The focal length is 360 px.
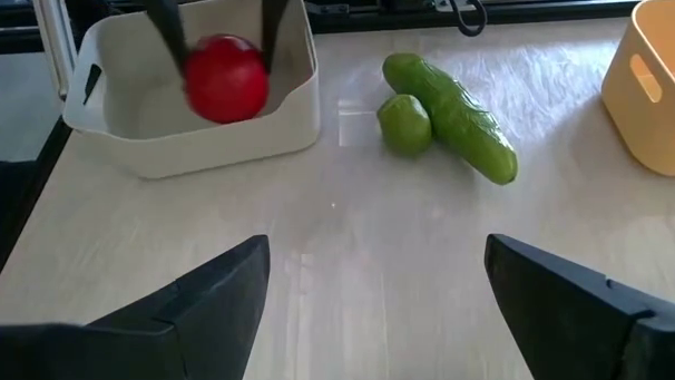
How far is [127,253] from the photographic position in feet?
1.000

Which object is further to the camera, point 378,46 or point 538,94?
point 378,46

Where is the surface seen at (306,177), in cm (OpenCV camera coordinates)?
(-2.7, -1.1, 32.8)

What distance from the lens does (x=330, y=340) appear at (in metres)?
0.255

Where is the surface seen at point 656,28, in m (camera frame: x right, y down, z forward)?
(0.279, -0.141, 0.303)

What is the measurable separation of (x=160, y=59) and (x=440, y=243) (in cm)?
34.1

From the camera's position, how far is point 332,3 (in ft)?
1.426

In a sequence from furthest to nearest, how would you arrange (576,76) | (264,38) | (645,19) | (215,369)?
(576,76)
(645,19)
(264,38)
(215,369)

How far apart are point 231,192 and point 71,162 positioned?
174mm

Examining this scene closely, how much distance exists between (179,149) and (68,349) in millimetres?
301

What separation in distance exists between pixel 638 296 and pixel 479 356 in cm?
20.3

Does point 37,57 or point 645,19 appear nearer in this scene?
point 645,19

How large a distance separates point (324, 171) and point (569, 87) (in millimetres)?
264

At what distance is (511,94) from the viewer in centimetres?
35.9

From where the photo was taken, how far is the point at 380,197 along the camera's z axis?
1.018 feet

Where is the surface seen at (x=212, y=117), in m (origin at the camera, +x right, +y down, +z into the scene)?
(-0.098, -0.057, 0.287)

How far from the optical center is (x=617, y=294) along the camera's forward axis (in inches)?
2.60

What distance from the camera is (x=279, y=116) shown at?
0.299 meters

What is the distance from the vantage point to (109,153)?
1.025 ft

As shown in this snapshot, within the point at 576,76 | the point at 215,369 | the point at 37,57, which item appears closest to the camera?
the point at 215,369

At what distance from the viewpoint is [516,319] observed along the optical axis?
8.9 cm

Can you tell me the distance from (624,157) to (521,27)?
7.66 inches

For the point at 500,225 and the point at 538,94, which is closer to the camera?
the point at 500,225
